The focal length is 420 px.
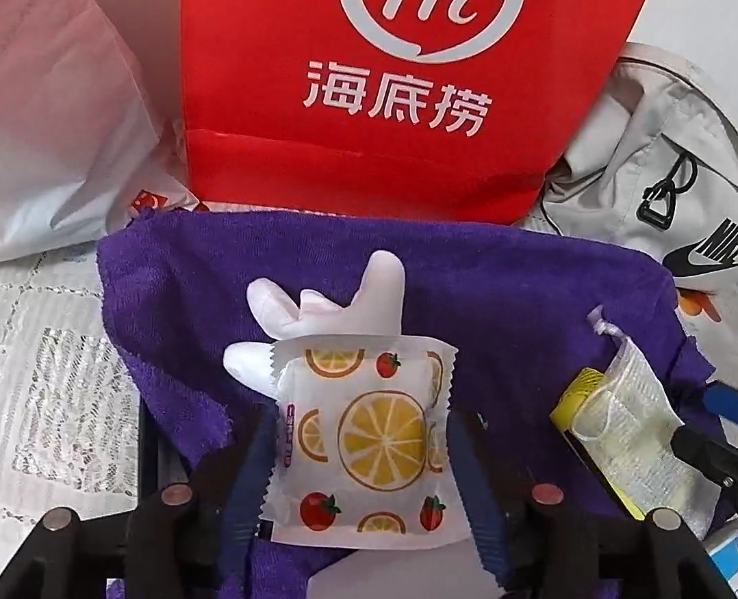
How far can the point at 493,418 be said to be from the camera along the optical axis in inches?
8.10

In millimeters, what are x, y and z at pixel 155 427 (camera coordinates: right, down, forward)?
(-81, 49, 140)

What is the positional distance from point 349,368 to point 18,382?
17.2 centimetres

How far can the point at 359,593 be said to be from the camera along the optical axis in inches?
3.96

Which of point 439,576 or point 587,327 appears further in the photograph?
point 587,327

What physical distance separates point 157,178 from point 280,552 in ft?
0.712

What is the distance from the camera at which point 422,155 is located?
0.227 meters

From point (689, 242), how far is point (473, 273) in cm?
20.5

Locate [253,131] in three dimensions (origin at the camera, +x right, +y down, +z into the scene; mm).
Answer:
(-62, -91, 210)

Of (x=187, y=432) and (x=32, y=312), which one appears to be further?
(x=32, y=312)

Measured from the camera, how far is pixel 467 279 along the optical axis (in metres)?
0.247

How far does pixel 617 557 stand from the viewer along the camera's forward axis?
0.063m

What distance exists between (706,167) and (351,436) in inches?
12.58

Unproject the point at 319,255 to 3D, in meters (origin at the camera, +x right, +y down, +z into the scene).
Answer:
(-0.025, -0.022, 0.212)

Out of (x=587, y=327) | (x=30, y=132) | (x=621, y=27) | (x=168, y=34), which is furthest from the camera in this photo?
(x=587, y=327)

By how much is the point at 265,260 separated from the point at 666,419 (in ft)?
0.763

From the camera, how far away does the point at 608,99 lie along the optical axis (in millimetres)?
242

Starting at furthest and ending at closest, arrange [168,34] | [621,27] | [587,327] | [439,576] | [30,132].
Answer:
[587,327] > [168,34] > [621,27] > [30,132] > [439,576]

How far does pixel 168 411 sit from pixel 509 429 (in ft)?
0.534

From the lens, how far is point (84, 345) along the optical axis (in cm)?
17.5

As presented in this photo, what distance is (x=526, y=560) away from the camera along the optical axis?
0.064 meters

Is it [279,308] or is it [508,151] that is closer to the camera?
[279,308]

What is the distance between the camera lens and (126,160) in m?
0.197
